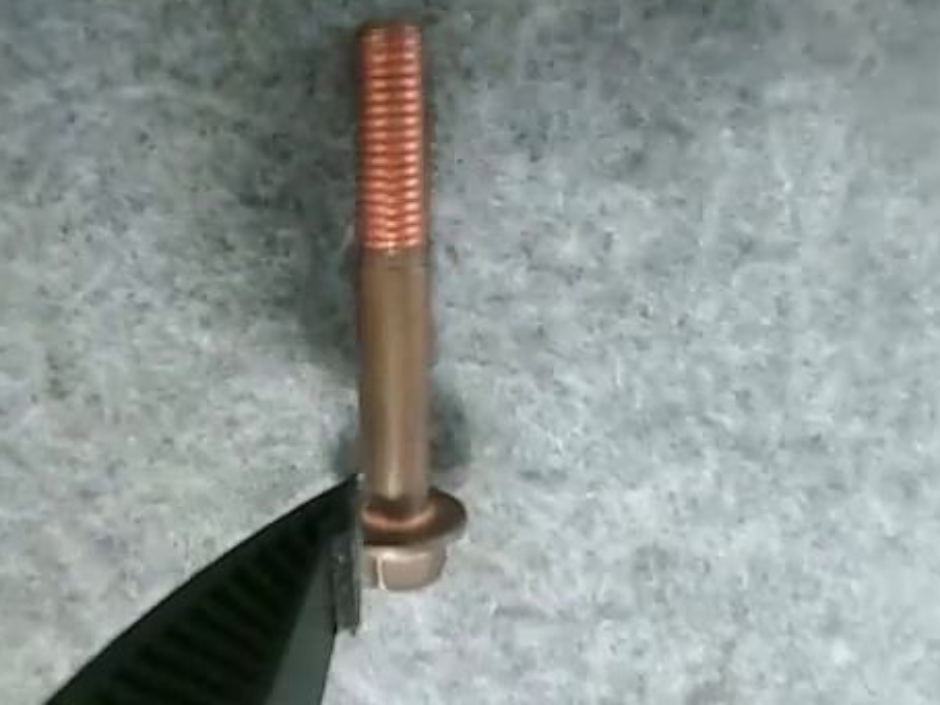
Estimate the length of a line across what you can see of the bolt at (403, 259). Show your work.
Real span ≈ 7.3 cm
Edge pixels: (394, 23), (416, 587)
Span in pixels = √((416 - 394)² + (587 - 23)²) = 564 px
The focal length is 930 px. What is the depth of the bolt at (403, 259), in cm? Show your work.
Depth = focal length · real span / span in pixels = 930 · 7.3 / 564 = 12.0 cm
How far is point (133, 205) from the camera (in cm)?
11.8
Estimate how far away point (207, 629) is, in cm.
10.2
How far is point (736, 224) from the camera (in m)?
0.13
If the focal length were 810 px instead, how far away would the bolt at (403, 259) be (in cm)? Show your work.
Depth = focal length · real span / span in pixels = 810 · 7.3 / 564 = 10.5 cm
